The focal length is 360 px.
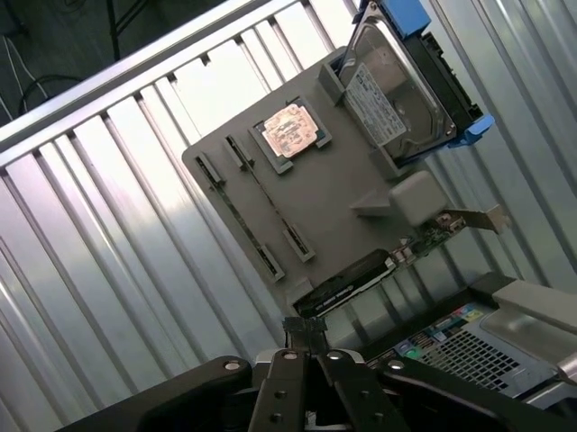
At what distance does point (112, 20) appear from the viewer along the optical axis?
1.037m

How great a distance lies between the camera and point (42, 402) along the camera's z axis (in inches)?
14.49

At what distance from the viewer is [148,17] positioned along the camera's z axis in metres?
1.165

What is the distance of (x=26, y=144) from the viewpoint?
0.362 meters

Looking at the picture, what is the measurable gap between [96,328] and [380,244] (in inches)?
12.13

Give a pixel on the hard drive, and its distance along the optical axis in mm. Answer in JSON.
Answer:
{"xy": [401, 86], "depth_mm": 238}

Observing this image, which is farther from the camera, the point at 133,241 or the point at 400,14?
the point at 133,241

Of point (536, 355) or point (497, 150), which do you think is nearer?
point (536, 355)

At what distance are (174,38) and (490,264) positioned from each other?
41.1 centimetres

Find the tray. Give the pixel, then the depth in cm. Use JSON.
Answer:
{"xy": [342, 181], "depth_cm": 36.2}

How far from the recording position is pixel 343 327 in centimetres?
37.4

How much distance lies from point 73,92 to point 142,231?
161mm

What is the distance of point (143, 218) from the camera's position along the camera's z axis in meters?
0.367

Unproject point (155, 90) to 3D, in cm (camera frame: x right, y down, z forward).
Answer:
(-13.7, -13.5, 36.6)

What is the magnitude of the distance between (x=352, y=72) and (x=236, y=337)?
0.279 metres

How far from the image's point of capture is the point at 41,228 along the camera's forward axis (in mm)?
365

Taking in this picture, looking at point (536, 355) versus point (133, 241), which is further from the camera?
point (133, 241)

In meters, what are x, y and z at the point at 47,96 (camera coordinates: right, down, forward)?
(-0.823, -0.425, 1.203)

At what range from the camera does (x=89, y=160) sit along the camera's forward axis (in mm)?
366
